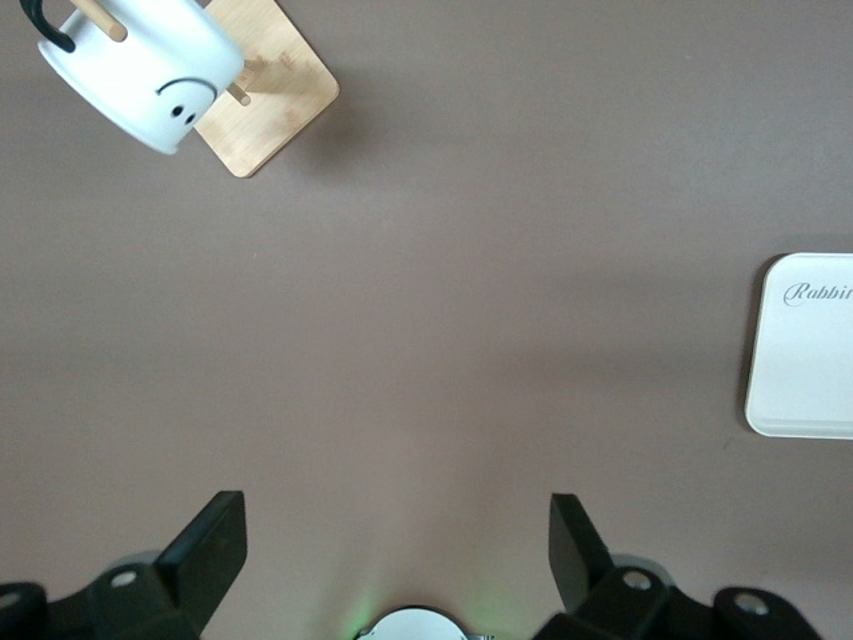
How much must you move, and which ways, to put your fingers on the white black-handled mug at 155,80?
left 15.6 centimetres, up 19.6 centimetres, forward 16.1 centimetres
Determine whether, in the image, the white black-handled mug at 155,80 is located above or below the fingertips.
above
